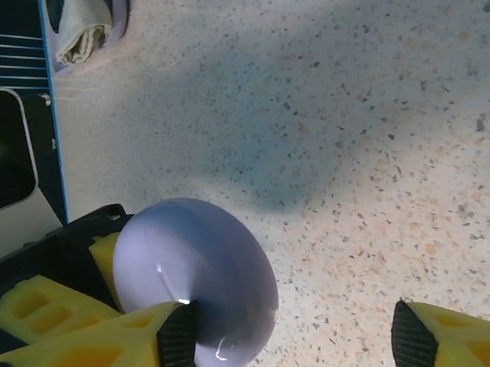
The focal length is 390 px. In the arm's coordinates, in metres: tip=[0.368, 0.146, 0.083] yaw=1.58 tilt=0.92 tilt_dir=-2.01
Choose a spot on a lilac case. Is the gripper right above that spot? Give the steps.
Lilac case: at (200, 282)
Spot straight below the gripper: (450, 256)
Error right in the picture ≈ -0.014 m
Error up in the picture ≈ 0.010 m (as if seen from straight overhead; perspective puts the point's pixel below the landing spot)
Picture right, in the arm's axes = (cos(yaw), sin(yaw)) = (cos(1.58), sin(1.58)) = (-0.009, 1.000)
Picture up, in the arm's axes = (-sin(yaw), cos(yaw)) = (-1.000, -0.009)
Move = error right * picture right + error up * picture up = -0.014 * (-0.009, 1.000) + 0.010 * (-1.000, -0.009) = (-0.010, -0.014) m
Target = tip + move = (0.368, 0.146) + (-0.010, -0.014) = (0.358, 0.132) m
Distance to move = sqrt((-0.010)^2 + (-0.014)^2) = 0.017 m
Lined up (within 0.02 m)? 0.017 < 0.02, so yes
